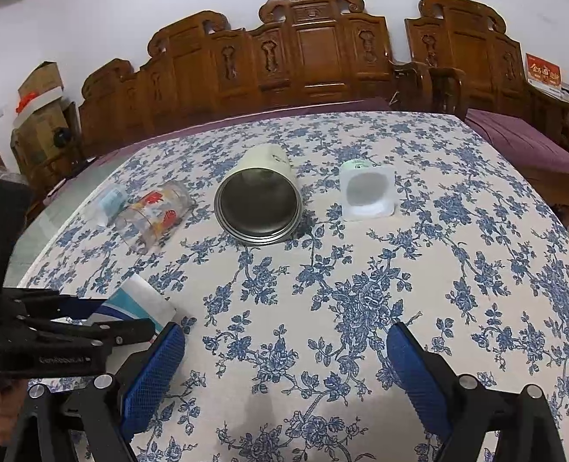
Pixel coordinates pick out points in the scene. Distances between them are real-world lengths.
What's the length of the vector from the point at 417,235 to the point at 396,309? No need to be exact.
10 cm.
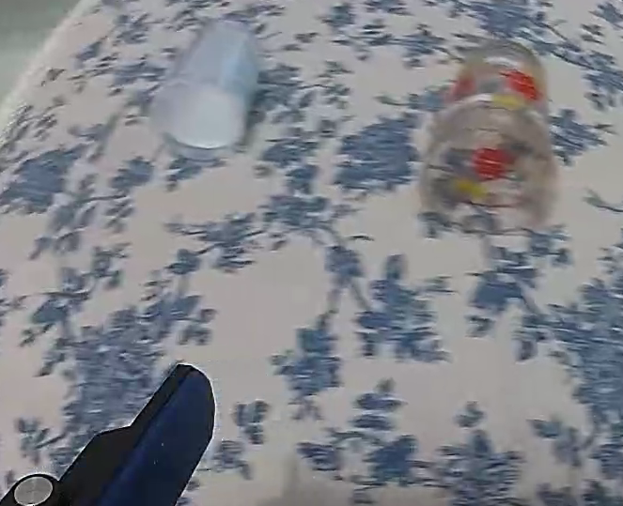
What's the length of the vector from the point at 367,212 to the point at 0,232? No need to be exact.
24 cm.
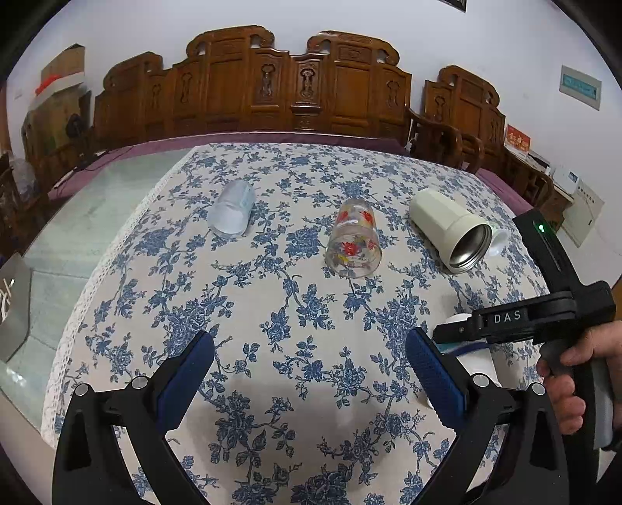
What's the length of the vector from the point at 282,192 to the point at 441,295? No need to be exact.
32 cm.
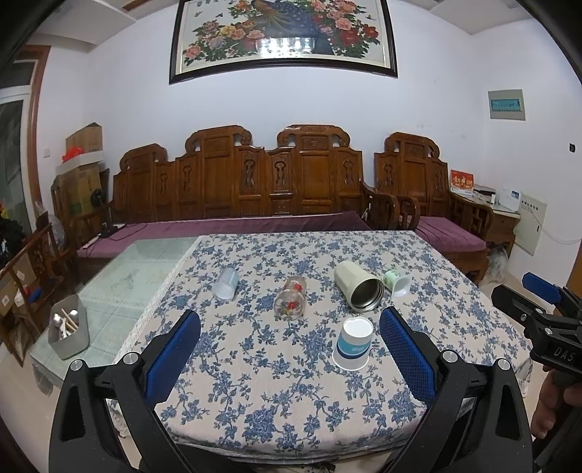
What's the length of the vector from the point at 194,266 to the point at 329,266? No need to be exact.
44 cm.
